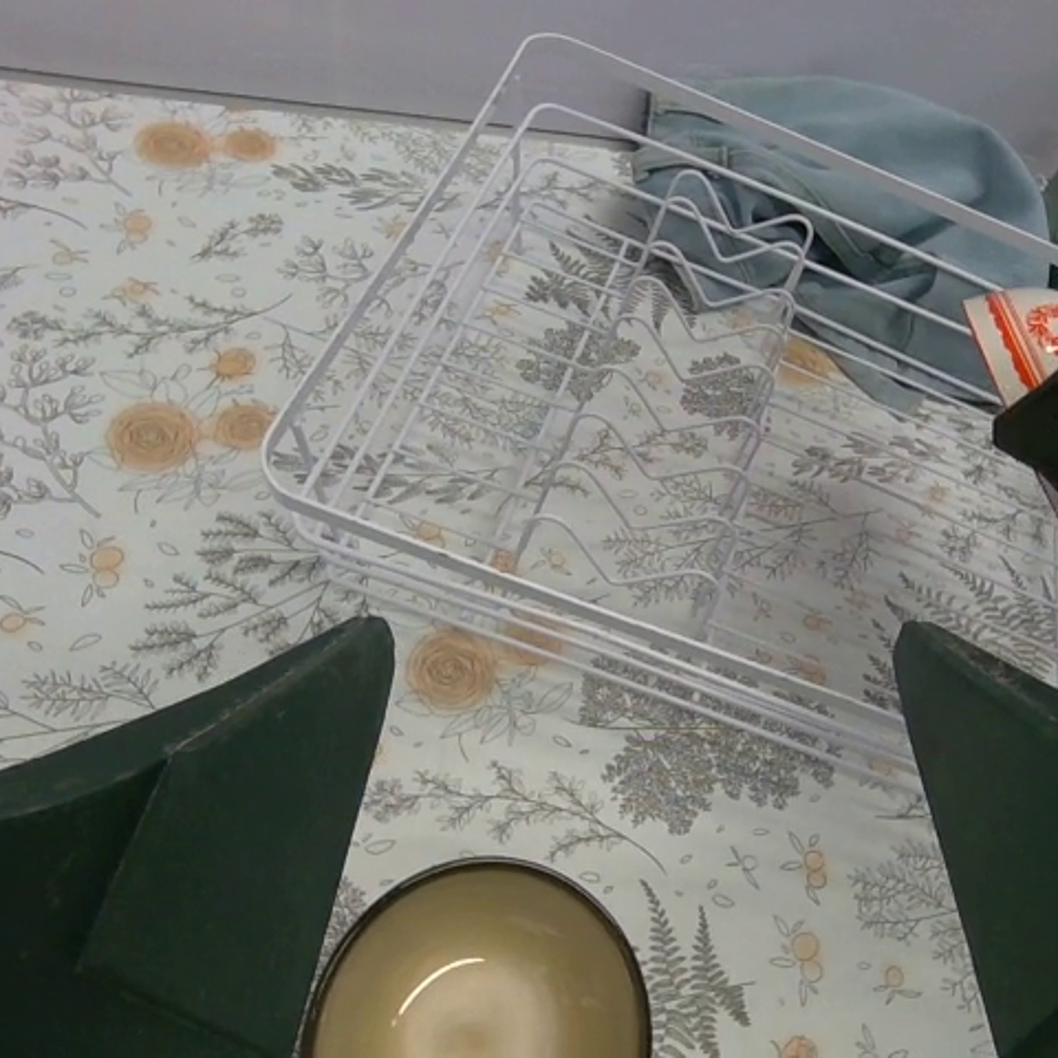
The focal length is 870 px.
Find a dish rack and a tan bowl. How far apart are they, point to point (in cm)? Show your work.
Dish rack: at (567, 441), depth: about 46.3 cm
Tan bowl: at (488, 957), depth: about 32.7 cm
Gap in the image plane: about 21.1 cm
Depth gap = 46.3 - 32.7 = 13.6 cm
Straight-line distance = sqrt(gap in the image plane^2 + depth gap^2) = sqrt(21.1^2 + 13.6^2) = 25.1 cm
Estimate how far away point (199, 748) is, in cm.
8.8
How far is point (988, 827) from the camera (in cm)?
11.1
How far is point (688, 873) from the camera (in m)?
0.376
